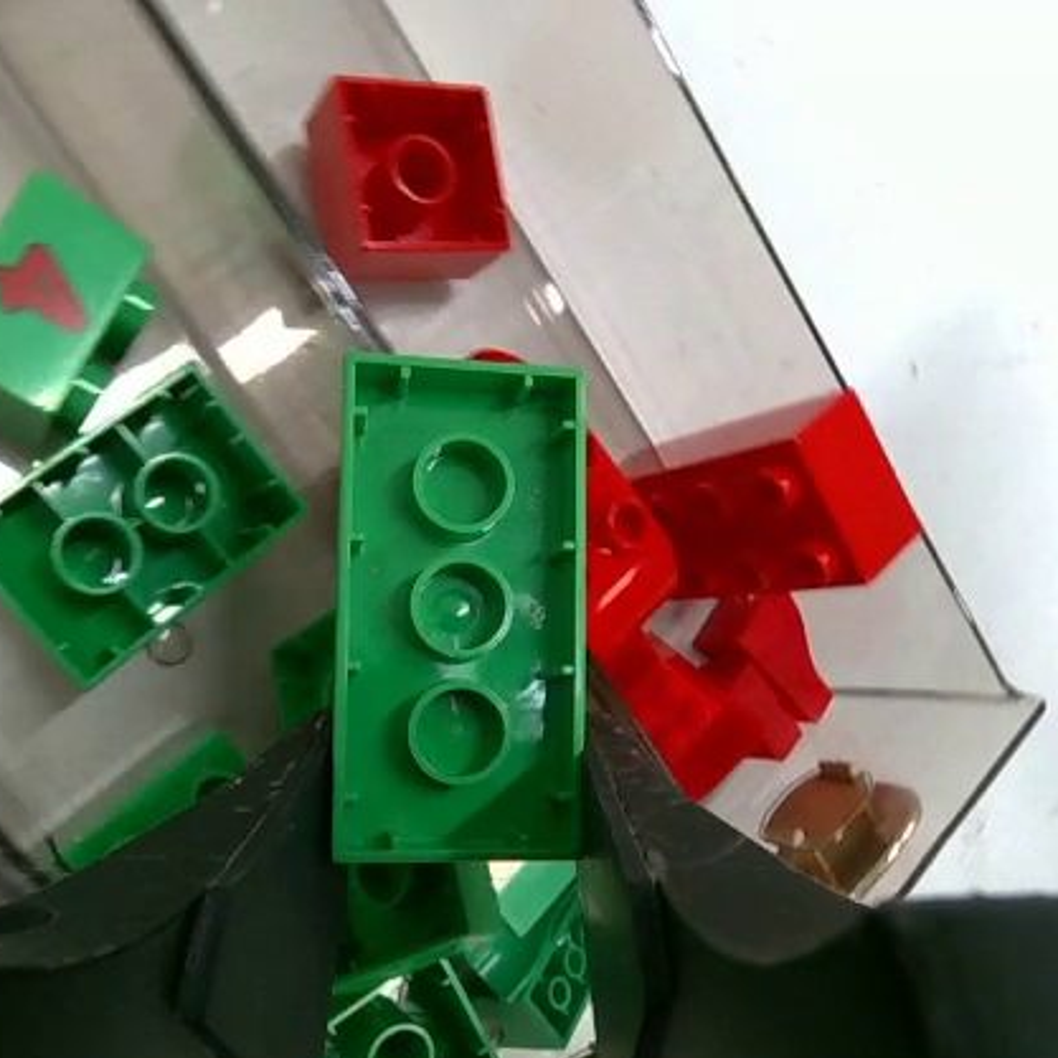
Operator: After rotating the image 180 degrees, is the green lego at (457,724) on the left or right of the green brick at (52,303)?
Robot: Left
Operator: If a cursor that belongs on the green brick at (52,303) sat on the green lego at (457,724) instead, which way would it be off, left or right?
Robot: Right
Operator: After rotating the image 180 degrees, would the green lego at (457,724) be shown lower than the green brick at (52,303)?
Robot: No
